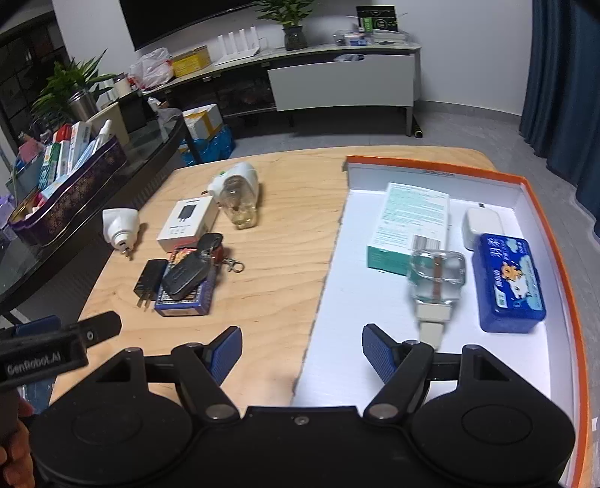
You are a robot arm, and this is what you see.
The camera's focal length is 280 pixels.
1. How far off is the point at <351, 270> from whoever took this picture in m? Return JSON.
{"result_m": 0.267}
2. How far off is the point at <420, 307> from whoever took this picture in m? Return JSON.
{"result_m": 0.200}
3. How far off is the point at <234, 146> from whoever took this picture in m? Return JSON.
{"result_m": 1.352}
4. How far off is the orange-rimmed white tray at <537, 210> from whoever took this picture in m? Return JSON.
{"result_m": 0.220}
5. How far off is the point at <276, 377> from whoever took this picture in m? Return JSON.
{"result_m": 0.214}
